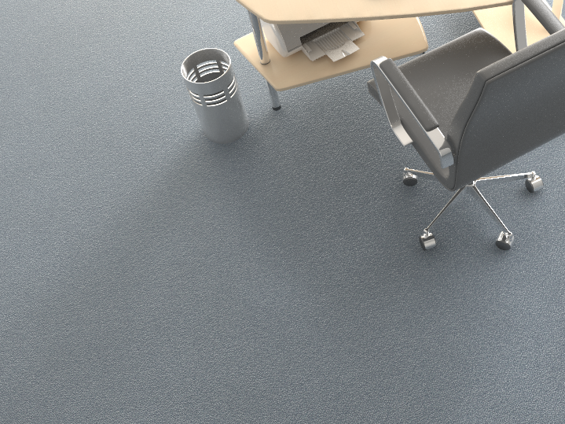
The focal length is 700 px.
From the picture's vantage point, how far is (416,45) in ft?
9.39

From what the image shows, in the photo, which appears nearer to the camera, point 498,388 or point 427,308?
point 498,388

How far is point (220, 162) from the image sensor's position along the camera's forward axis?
3042 millimetres

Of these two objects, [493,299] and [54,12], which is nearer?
[493,299]

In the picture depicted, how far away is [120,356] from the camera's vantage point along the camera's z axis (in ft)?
8.45

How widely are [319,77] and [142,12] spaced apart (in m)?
1.37

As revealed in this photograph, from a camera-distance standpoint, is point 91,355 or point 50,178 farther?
point 50,178

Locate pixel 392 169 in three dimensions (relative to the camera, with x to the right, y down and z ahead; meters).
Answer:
(0.46, -0.18, 2.86)

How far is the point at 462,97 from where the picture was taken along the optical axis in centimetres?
231

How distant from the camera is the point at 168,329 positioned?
2.61 meters

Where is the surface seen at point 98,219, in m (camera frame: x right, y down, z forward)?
(-0.77, 0.03, 2.97)

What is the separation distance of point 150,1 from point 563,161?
2314 millimetres

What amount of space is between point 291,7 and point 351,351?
121 centimetres

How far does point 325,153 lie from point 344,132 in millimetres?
136

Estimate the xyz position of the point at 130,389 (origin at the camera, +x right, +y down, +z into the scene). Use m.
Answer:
(-0.54, 0.63, 2.49)

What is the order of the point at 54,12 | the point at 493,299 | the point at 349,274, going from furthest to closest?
the point at 54,12, the point at 349,274, the point at 493,299

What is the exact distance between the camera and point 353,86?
3178 millimetres

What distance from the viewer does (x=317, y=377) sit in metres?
2.40

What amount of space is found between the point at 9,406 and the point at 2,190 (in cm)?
103

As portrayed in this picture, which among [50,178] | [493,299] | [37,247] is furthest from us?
[50,178]

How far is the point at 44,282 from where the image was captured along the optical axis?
2825 mm

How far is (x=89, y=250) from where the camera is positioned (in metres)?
2.88

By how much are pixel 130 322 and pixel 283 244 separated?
65 cm
